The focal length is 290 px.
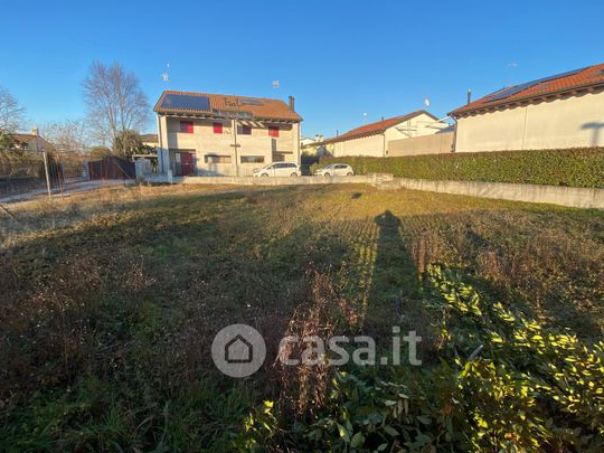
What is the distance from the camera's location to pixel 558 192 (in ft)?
31.8

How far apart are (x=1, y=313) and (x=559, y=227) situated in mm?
9569

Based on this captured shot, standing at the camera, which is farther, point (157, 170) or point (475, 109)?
point (157, 170)

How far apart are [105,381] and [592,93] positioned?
1745cm

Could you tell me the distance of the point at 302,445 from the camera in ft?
5.62

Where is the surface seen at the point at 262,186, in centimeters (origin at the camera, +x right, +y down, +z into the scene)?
(-235, -247, 1740)

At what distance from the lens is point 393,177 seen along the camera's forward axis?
18181 mm

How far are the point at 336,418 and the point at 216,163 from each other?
2361 cm

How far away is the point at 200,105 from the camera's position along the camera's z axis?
897 inches

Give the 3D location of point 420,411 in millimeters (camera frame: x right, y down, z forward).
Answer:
(637, 985, 1577)

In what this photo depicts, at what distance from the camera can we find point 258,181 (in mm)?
18146

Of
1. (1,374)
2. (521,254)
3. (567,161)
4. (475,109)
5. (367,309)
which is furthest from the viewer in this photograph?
(475,109)

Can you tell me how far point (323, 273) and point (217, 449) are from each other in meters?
2.69

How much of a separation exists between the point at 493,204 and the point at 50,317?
12249 mm

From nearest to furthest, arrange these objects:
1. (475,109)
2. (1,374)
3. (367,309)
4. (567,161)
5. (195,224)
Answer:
1. (1,374)
2. (367,309)
3. (195,224)
4. (567,161)
5. (475,109)

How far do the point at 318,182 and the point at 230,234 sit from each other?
41.4 feet

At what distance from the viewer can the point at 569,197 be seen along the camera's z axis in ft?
30.8

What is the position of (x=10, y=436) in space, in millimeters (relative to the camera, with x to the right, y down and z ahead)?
(-1760, 1265, 1920)

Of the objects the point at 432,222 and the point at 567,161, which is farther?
the point at 567,161

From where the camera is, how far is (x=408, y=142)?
864 inches

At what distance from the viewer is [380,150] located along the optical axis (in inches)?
1055

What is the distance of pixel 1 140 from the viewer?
2124cm

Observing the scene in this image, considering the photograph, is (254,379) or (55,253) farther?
(55,253)
